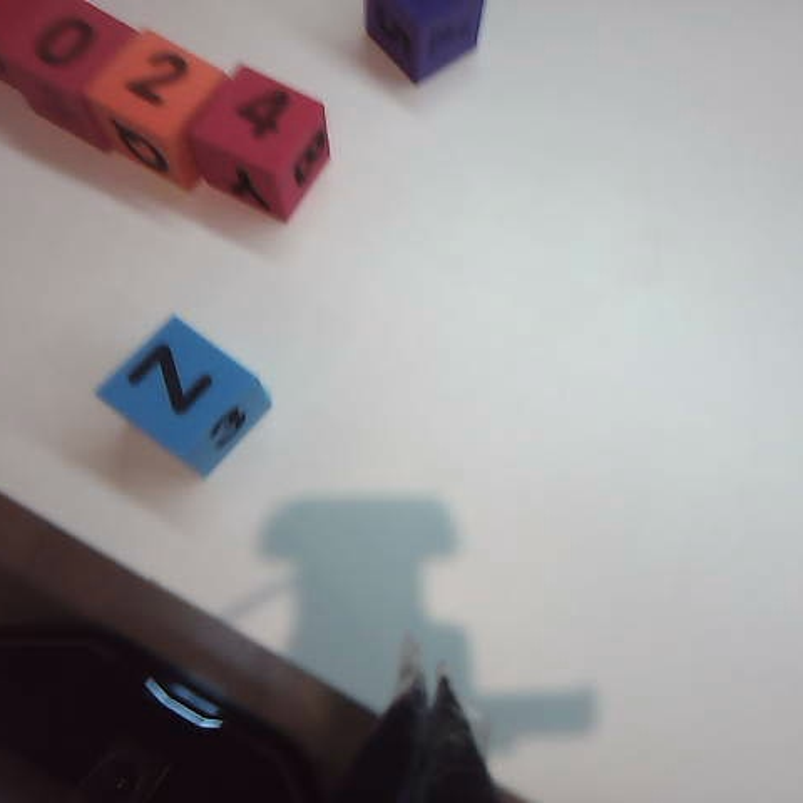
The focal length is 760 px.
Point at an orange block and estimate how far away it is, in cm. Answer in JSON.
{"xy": [149, 92], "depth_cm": 39.4}
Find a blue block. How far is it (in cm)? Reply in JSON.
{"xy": [179, 388], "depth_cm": 34.9}
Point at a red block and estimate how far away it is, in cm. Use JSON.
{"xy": [67, 40], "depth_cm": 39.6}
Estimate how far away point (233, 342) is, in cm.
41.2
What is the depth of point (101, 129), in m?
0.413
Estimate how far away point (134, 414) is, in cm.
34.3
